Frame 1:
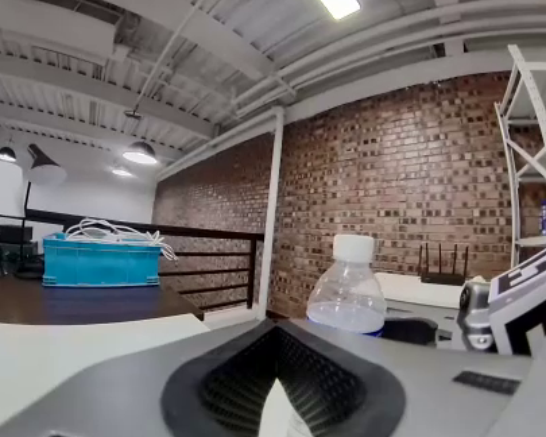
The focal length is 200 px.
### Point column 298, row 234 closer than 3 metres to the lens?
Yes.

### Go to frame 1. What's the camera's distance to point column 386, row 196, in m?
About 1.51 metres.

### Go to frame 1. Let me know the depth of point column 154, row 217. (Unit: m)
4.90 metres.

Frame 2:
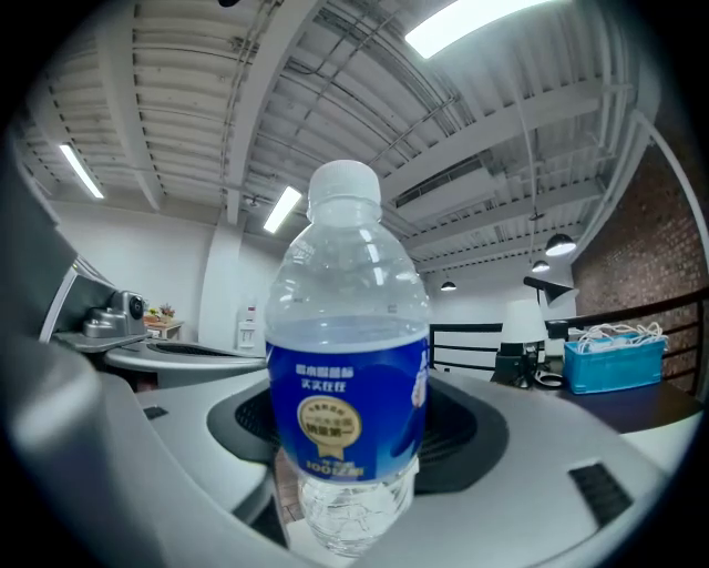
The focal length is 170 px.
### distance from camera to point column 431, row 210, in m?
2.15 metres or so.

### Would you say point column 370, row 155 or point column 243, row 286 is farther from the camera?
Looks like point column 243, row 286.

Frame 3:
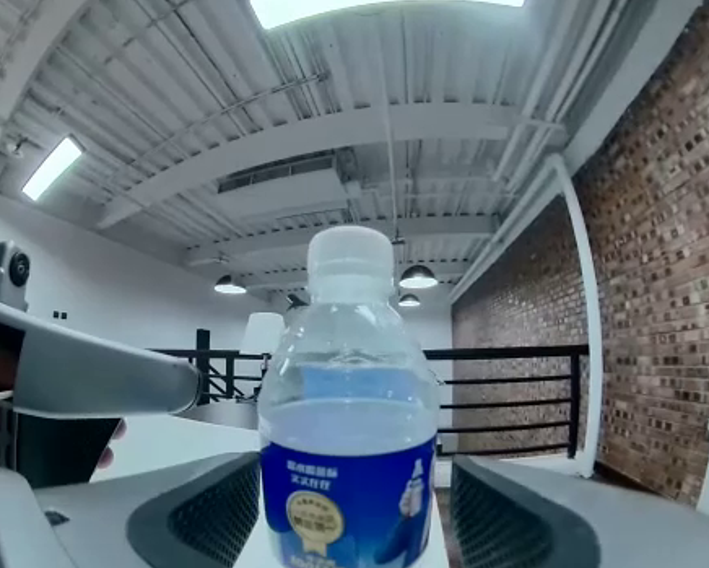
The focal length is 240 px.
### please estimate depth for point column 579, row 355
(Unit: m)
Depth: 1.27 metres.

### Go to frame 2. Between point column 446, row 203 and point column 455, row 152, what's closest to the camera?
Should be point column 455, row 152.

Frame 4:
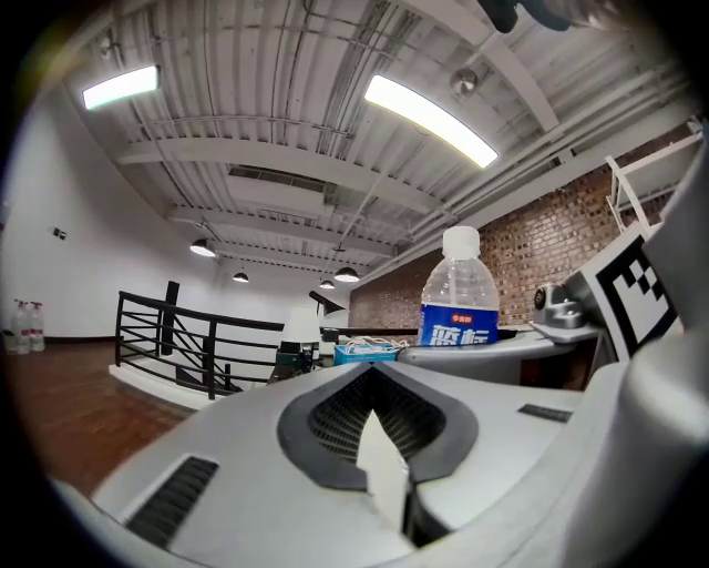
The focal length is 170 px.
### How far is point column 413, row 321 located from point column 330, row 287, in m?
Somewhere around 2.78 metres.

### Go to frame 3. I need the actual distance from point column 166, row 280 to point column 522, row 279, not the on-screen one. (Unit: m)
roughly 5.11 metres

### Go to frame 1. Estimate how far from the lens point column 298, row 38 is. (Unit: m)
Maybe 1.59 metres.

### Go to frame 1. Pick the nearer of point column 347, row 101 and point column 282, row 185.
Going with point column 347, row 101.

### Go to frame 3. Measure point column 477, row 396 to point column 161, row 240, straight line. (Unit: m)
Just about 5.60 metres.

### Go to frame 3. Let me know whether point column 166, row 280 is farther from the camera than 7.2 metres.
No.

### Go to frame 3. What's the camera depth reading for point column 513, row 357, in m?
The depth is 1.37 metres.

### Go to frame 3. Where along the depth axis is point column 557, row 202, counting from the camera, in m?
Depth: 1.83 metres.

